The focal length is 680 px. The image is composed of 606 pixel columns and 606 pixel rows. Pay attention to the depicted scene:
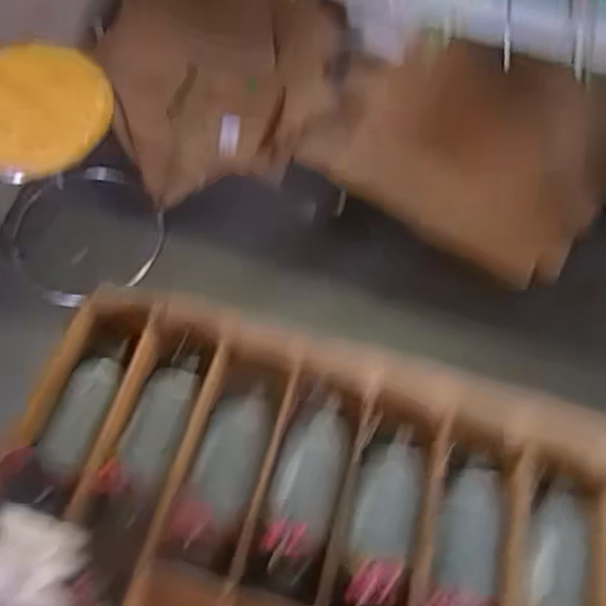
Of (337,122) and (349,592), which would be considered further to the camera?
(337,122)

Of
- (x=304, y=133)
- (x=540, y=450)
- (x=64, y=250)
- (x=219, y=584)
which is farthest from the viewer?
(x=304, y=133)

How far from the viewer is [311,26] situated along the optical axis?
1790mm

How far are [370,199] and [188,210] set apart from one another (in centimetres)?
45.4

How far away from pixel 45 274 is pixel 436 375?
3.473 feet

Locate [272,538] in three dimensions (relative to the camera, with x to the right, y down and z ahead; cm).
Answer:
(-3.2, 24.3, 68.7)

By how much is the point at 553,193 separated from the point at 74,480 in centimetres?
133.9

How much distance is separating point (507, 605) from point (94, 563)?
436 mm

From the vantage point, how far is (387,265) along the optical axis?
1.712 m

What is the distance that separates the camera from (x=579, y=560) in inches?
28.81

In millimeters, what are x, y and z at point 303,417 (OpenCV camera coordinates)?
(0, 132, 779)

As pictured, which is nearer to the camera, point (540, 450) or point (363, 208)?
point (540, 450)

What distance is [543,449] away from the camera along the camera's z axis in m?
0.782

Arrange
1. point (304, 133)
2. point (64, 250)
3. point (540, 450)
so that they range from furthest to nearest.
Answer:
point (304, 133) → point (64, 250) → point (540, 450)

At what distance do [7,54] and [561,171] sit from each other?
122.5 centimetres

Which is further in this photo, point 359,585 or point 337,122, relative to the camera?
point 337,122

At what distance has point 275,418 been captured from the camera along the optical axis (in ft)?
2.476

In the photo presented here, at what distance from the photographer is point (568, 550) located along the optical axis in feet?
2.419

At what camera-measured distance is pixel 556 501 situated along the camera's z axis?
761 mm

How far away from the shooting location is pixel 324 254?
1.720 m

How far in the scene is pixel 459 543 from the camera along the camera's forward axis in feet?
2.673

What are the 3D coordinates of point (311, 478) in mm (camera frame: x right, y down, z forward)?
(9, 198, 755)

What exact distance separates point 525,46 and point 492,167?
2.367 feet
